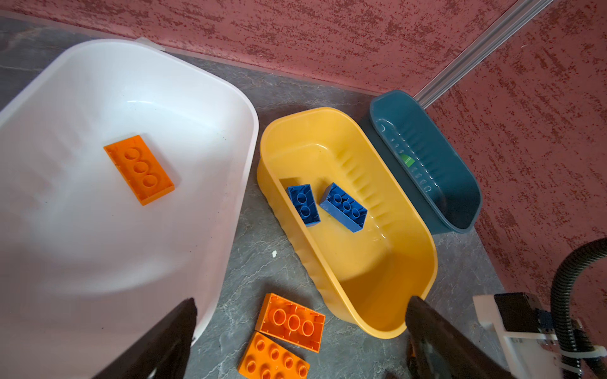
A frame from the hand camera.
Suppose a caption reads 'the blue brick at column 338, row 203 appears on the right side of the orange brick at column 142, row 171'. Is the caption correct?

Yes.

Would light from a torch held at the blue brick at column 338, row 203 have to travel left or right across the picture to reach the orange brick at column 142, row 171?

Left.

